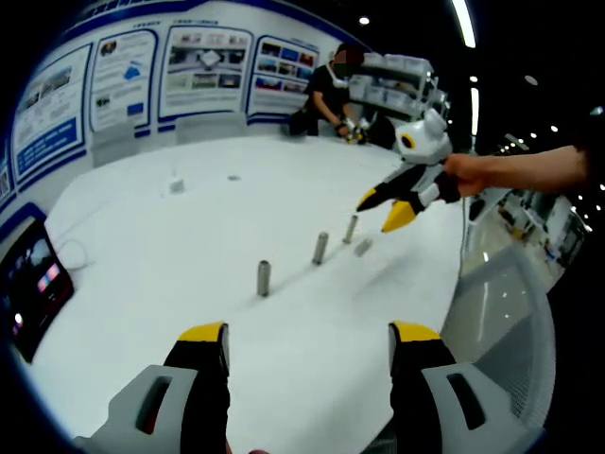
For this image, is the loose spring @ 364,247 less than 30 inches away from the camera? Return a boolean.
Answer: true
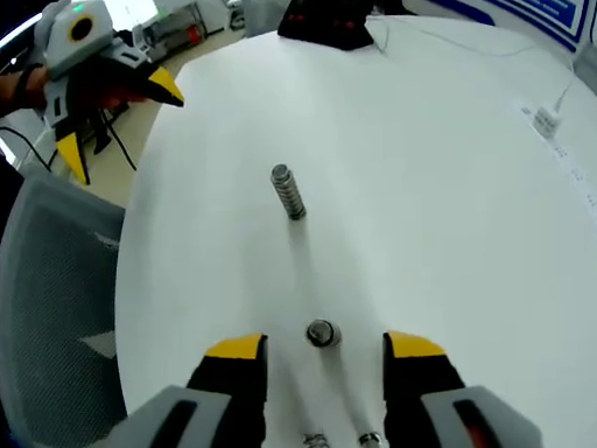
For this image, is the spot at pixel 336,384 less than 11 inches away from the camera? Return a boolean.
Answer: true
